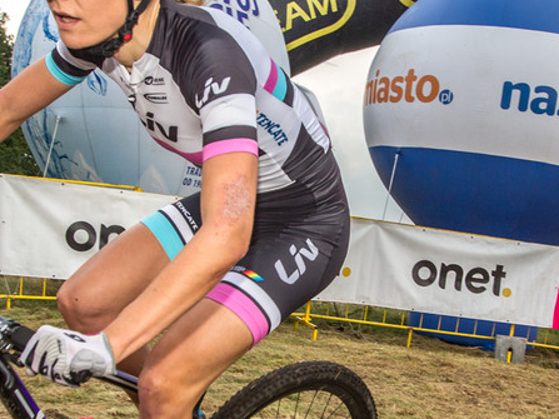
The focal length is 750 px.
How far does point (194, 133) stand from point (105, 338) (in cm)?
96

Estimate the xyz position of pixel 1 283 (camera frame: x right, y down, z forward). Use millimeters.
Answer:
(-3383, 923, 9351)

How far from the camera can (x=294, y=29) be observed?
44.7 feet

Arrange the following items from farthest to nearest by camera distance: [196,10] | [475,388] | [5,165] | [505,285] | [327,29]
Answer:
[5,165] → [327,29] → [505,285] → [475,388] → [196,10]

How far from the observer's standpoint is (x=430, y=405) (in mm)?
6051

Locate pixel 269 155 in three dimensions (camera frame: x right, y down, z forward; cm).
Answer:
(-3, -18, 268)

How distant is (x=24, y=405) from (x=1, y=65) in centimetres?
3725

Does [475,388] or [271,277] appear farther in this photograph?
[475,388]

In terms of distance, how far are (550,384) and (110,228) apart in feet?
17.3

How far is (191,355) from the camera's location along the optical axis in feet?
7.59

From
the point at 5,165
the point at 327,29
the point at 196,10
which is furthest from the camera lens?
the point at 5,165

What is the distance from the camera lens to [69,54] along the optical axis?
2706 millimetres

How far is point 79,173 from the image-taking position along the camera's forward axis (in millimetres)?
11325

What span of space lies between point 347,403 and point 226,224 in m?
1.27

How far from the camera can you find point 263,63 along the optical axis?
8.73 feet

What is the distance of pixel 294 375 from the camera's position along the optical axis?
2751mm

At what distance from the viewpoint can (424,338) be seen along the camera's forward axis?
955 centimetres

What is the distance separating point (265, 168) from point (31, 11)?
10414mm

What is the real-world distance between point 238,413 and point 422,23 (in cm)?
819

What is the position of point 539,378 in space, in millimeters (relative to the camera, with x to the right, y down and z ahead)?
(2833, 1836, 7932)

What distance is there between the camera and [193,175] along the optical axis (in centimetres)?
1077

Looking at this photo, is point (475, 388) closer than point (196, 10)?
No
